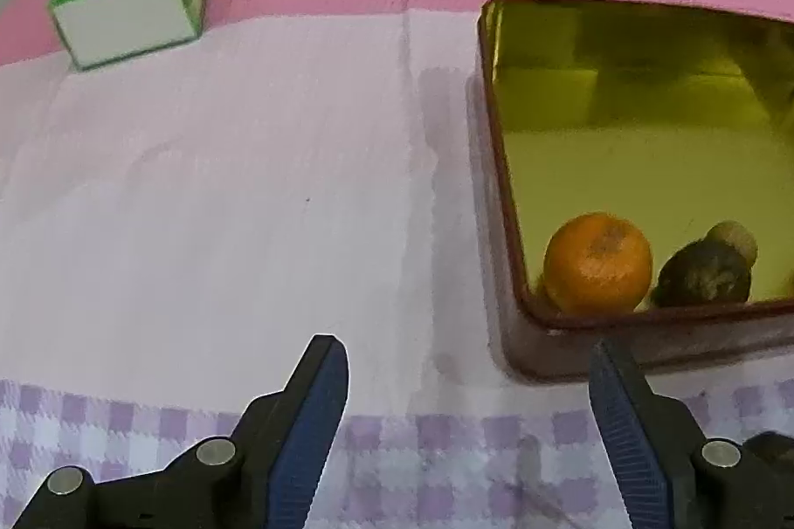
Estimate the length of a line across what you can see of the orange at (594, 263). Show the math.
True span: about 4.1 cm
Edges: (543, 263), (652, 263)
Span in the image = 652 - 543 = 109 px
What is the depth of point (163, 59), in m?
0.30
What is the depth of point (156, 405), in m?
0.17
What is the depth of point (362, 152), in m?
0.25
